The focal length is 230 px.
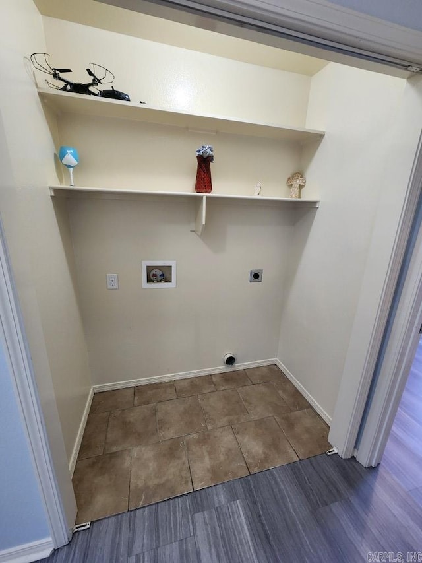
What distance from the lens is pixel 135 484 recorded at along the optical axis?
1.31 metres

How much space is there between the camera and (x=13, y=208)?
2.43 feet

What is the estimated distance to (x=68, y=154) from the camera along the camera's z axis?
133 cm

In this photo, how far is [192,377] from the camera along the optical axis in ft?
7.20

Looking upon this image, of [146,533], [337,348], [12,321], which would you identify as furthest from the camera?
[337,348]

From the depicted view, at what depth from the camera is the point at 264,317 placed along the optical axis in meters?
2.26

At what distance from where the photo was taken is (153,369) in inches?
81.8

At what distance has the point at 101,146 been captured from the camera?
4.97 ft

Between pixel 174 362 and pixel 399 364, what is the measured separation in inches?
65.2

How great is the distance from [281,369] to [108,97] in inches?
102

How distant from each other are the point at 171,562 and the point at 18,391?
3.38 feet

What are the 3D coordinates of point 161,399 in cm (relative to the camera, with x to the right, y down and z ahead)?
(-42, 100, 193)

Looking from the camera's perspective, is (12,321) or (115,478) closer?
(12,321)

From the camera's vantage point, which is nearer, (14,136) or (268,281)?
(14,136)

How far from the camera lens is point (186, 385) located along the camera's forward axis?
2.09 m

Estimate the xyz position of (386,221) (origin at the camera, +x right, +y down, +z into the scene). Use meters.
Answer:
(0.89, -0.30, 1.15)

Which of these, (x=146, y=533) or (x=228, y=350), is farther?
(x=228, y=350)

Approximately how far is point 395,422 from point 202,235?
6.92ft

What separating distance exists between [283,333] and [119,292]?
5.28 ft

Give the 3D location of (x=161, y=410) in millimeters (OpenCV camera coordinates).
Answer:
(-399, 1029, 1822)

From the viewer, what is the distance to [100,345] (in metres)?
1.89

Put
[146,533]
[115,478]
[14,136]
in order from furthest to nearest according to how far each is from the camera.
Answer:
[115,478], [146,533], [14,136]

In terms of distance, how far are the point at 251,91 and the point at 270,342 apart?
2.17m
